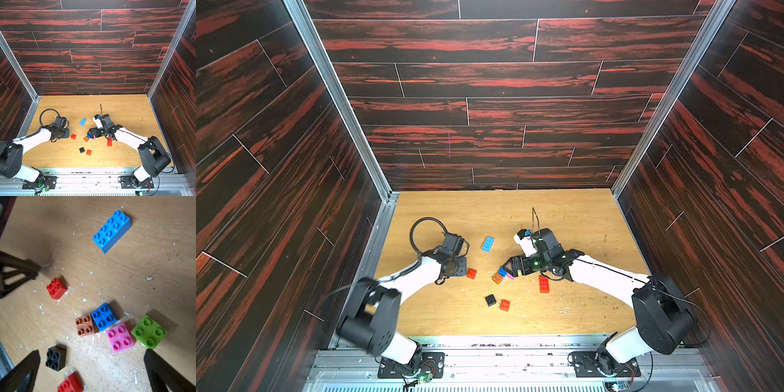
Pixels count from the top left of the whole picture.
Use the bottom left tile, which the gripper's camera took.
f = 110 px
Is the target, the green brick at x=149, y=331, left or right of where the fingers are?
Right

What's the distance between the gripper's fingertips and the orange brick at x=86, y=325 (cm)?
9.1 cm

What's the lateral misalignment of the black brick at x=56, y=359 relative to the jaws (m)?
Left: 0.060 m

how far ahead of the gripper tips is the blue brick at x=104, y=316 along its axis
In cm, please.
7.7 cm

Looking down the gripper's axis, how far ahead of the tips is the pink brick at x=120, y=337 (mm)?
52 mm

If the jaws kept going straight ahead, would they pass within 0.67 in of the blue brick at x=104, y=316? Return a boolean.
False

